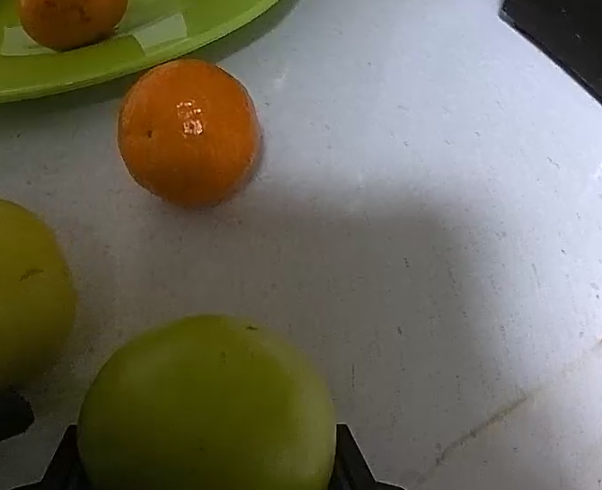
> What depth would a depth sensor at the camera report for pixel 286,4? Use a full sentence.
The camera is separated from pixel 286,4 by 9.0 inches.
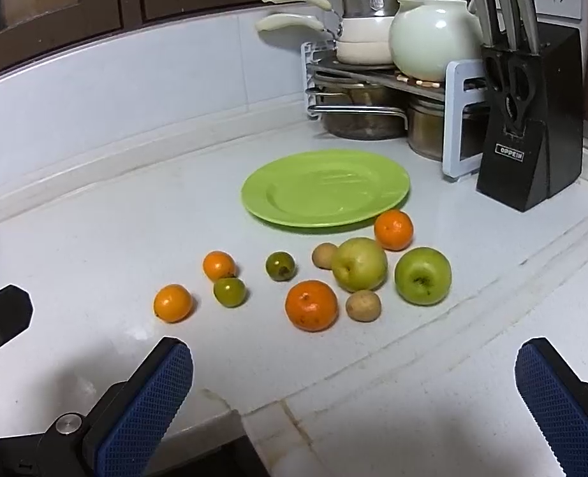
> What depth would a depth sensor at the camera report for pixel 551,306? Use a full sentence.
The camera is separated from pixel 551,306 by 11.6 inches.
